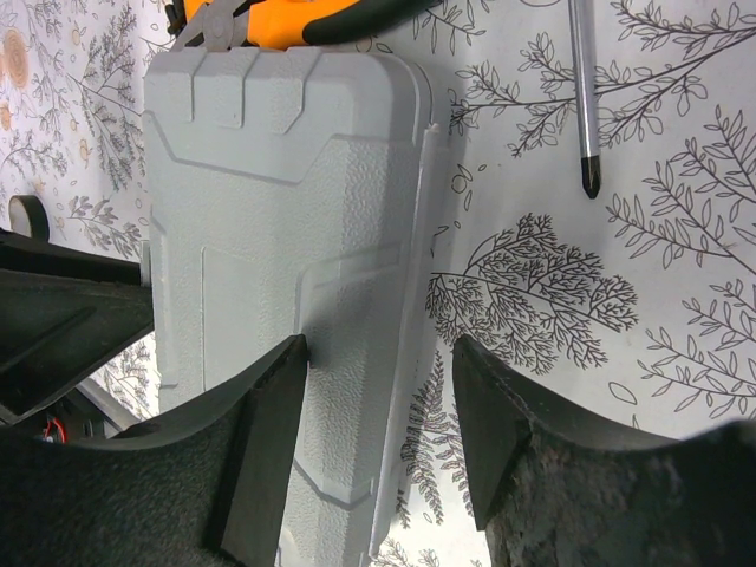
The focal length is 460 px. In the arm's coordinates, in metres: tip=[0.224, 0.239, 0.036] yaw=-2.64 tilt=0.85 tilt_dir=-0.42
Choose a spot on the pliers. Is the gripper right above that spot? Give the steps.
Pliers: at (214, 24)
Going straight down, the gripper lands at: (380, 346)
Gap right in the image ~ -0.093 m
Gap up in the image ~ 0.116 m
Image right, in the arm's axes = (cos(yaw), sin(yaw)) = (cos(-2.64), sin(-2.64)) = (-0.877, -0.481)
Image up, in the arm's axes = (-sin(yaw), cos(yaw)) = (0.481, -0.877)
Move = gap right * image right + gap up * image up = -0.093 * (-0.877, -0.481) + 0.116 * (0.481, -0.877) = (0.137, -0.057) m
Target = tip + move = (0.224, 0.239) + (0.137, -0.057) = (0.361, 0.182) m
Distance to move = sqrt(0.137**2 + (-0.057)**2) = 0.148 m
Lined up (within 0.02 m)? 0.148 >= 0.02, so no
